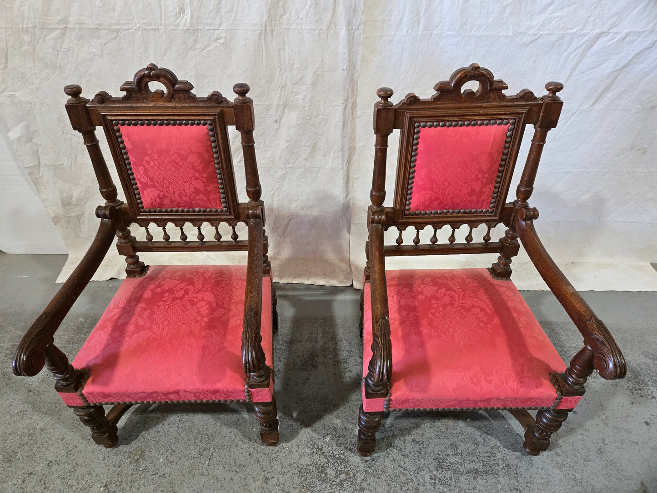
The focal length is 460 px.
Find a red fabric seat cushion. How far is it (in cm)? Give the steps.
Location: (463, 344)
Endpoints: (364, 310), (577, 397)
Size in pixels = sqrt((577 - 364)^2 + (397 - 310)^2) = 230 px
Physical size ≈ 59.5 cm
Depth = focal length * physical size / size in pixels = 460 * 59.5 / 230 = 119.0 cm
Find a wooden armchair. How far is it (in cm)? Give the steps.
Location: (466, 305)
Endpoints: (453, 74), (529, 453)
Size in pixels = sqrt((529 - 453)^2 + (453 - 74)^2) = 387 px
Physical size ≈ 100.5 cm
Depth = focal length * physical size / size in pixels = 460 * 100.5 / 387 = 119.5 cm
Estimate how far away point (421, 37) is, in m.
1.488
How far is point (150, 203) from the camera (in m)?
1.307
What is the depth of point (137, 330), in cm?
122.0
